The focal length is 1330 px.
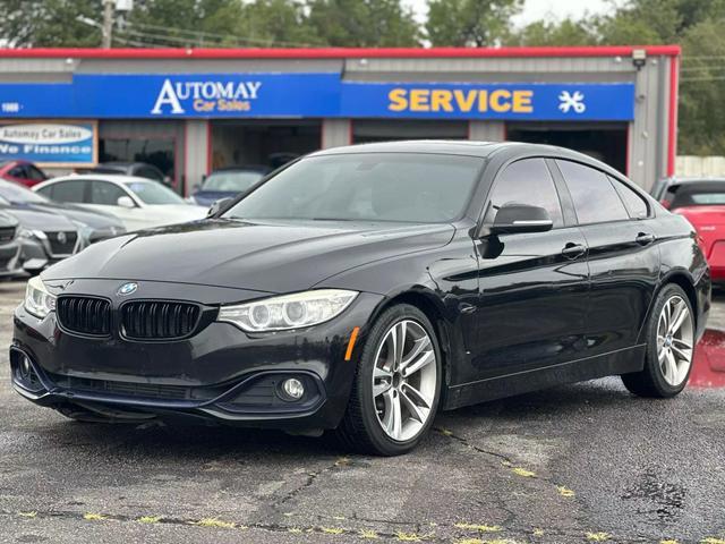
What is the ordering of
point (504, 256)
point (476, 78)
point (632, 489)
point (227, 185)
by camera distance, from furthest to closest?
1. point (476, 78)
2. point (227, 185)
3. point (504, 256)
4. point (632, 489)

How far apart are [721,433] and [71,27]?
6671cm

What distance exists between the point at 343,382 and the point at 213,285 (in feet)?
2.23

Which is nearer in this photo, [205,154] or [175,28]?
[205,154]

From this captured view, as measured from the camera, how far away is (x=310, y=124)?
3459 cm

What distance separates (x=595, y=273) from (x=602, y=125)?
2614cm

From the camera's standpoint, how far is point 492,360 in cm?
640

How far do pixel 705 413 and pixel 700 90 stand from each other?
68.1 metres

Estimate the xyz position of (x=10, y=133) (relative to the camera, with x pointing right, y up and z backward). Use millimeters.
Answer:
(-9476, 3739, -35938)

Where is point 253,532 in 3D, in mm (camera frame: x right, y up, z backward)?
(-375, -892, -4578)

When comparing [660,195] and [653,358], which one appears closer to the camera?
[653,358]

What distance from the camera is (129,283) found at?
5691mm

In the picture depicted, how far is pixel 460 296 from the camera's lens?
6.18 m

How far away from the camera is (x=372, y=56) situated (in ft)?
109

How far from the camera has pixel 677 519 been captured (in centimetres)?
492

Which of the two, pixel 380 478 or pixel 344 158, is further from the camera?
pixel 344 158

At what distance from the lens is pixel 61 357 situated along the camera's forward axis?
5770 mm

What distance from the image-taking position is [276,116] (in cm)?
3378

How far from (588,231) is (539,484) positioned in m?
2.17

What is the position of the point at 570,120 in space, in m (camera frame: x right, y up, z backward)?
(5.07, 3.69, -32.53)

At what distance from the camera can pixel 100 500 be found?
4992mm

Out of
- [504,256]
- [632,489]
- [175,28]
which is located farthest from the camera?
[175,28]

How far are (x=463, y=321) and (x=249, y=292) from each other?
116 cm
